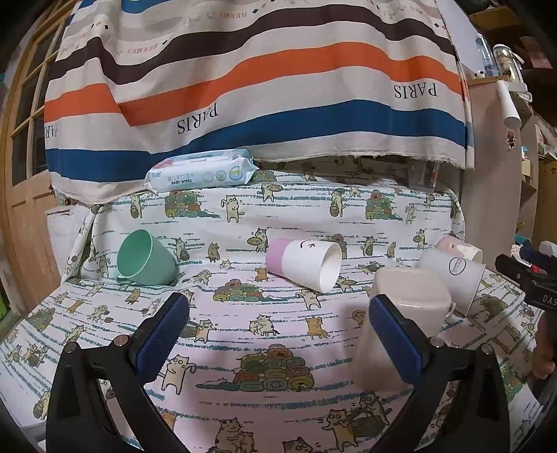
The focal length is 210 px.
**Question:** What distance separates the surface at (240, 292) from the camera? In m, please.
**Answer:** 0.315 m, roughly.

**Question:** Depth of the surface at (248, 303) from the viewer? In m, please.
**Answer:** Somewhere near 0.292 m.

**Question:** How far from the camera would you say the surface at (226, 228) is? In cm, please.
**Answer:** The camera is 38.5 cm from the surface at (226, 228).

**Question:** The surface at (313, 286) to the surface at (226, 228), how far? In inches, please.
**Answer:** Roughly 7.4 in.

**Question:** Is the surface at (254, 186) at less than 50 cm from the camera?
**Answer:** yep

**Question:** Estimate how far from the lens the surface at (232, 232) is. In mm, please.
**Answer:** Looks like 390 mm.

